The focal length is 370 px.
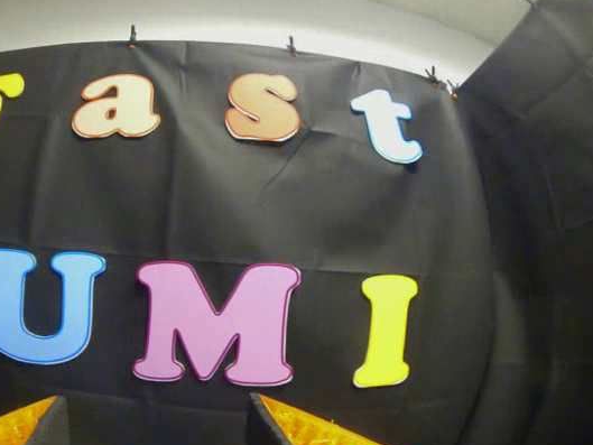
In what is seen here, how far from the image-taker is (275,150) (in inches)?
33.12

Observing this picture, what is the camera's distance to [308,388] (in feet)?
2.31

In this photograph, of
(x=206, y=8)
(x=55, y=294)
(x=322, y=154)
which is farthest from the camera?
(x=206, y=8)

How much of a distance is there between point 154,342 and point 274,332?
24.4 cm

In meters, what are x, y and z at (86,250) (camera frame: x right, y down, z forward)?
(-0.419, 0.063, 0.634)

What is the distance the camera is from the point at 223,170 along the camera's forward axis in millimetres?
780

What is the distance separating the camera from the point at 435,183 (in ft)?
3.18

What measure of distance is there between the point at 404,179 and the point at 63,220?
33.06 inches

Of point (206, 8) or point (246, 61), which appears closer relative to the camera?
point (246, 61)

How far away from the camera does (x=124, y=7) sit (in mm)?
1318

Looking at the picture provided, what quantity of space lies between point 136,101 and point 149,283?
20.21 inches

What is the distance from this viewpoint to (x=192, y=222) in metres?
0.72

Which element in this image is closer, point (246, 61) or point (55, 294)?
point (55, 294)

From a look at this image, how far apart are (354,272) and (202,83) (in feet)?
2.13

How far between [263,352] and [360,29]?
1721mm

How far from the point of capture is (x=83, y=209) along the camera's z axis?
0.66 meters

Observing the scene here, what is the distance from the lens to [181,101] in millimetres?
822

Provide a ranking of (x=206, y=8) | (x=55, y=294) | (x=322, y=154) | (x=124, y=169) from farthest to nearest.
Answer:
(x=206, y=8) > (x=322, y=154) > (x=124, y=169) > (x=55, y=294)

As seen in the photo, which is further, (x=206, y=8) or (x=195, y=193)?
(x=206, y=8)

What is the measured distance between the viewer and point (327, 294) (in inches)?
29.89

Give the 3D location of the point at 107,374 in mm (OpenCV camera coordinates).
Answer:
(-359, 356, 590)

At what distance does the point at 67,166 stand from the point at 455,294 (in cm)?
101.9

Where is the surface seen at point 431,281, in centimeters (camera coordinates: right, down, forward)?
(35.2, 15.4, 85.9)
